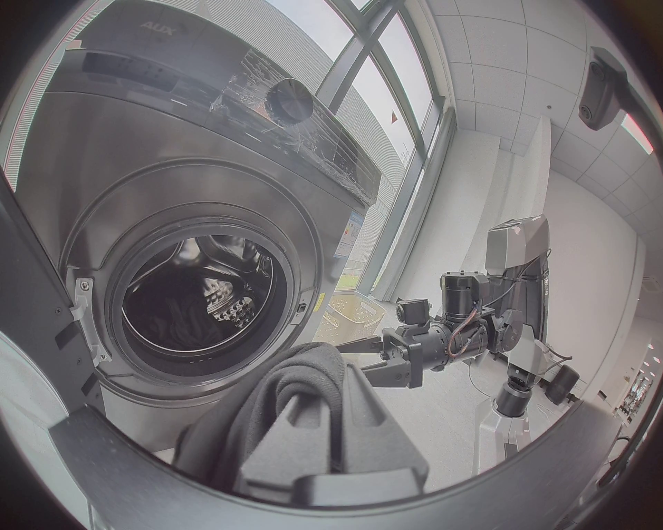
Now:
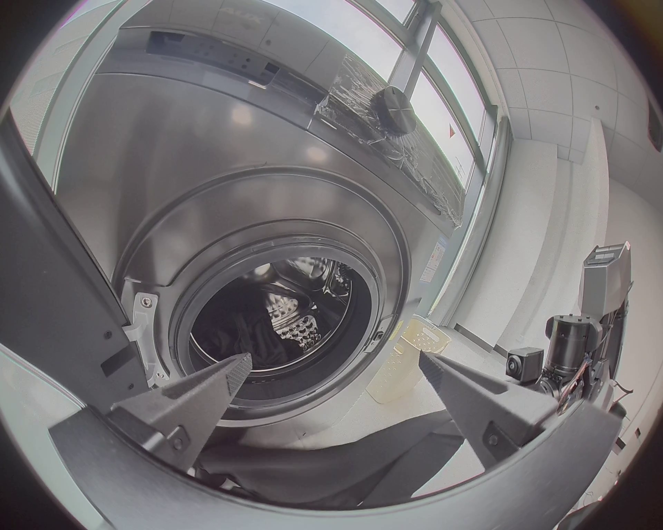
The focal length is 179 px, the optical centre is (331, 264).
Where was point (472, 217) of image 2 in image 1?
[410, 199]
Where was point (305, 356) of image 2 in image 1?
[237, 333]
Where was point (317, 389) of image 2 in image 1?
[251, 362]
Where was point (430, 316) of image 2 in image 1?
[372, 293]
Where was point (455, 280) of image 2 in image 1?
[395, 258]
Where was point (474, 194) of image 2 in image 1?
[413, 178]
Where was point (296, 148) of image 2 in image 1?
[196, 142]
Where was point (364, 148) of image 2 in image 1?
[257, 136]
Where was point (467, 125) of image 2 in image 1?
[411, 113]
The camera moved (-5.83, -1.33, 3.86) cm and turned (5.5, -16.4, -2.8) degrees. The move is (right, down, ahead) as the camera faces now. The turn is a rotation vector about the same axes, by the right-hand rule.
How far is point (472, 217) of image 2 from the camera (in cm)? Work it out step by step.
Same point in image 1: (410, 199)
Lens distortion: too large to triangulate
Estimated depth ≈ 160.0 cm
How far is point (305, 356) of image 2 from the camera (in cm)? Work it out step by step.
Same point in image 1: (237, 333)
Lens distortion: too large to triangulate
Estimated depth ≈ 38.3 cm
